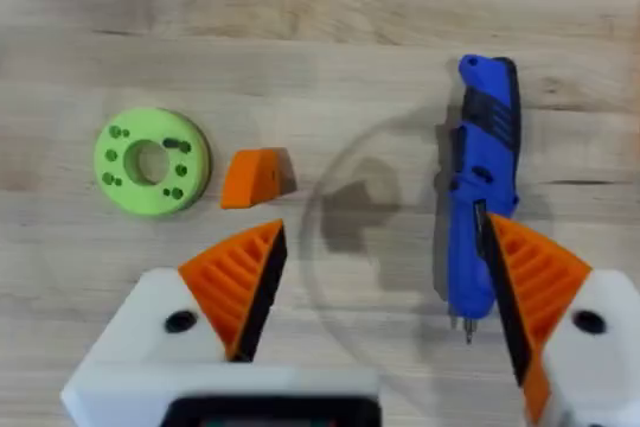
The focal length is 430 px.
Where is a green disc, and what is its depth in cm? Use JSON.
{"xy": [145, 126], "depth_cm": 34.9}
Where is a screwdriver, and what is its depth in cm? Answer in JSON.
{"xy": [487, 132], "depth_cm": 32.8}
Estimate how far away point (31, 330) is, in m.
0.390
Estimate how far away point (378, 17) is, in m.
0.355
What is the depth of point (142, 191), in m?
0.355
